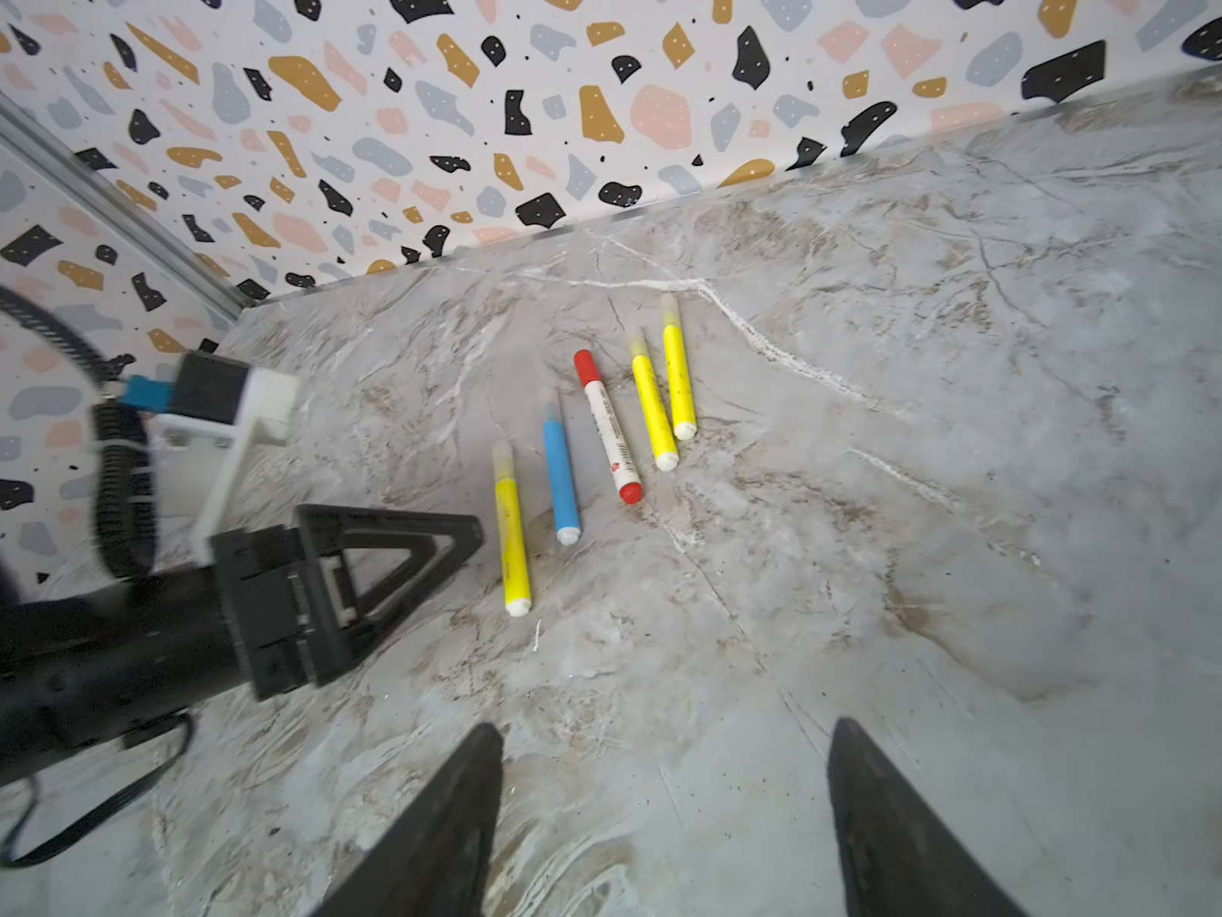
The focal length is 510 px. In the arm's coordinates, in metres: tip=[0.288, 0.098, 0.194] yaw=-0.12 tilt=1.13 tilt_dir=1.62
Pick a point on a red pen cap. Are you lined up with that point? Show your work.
Red pen cap: at (586, 367)
Where the gripper would land, going straight down: (792, 812)
Gap right in the image ≈ -0.116 m
Gap up in the image ≈ 0.278 m
Image right, in the arm's axes = (cos(yaw), sin(yaw)) = (cos(-0.12), sin(-0.12)) = (0.993, -0.120)
Image up, in the arm's axes = (-sin(yaw), cos(yaw)) = (0.120, 0.993)
Move = gap right × image right + gap up × image up = -0.116 × (0.993, -0.120) + 0.278 × (0.120, 0.993) = (-0.082, 0.290) m
Goal = tip + move = (0.288, 0.098) + (-0.082, 0.290) = (0.206, 0.388) m
Length of the move = √((-0.082)² + 0.290²) = 0.301 m
Lined up (within 0.02 m)? 0.301 ≥ 0.02, so no
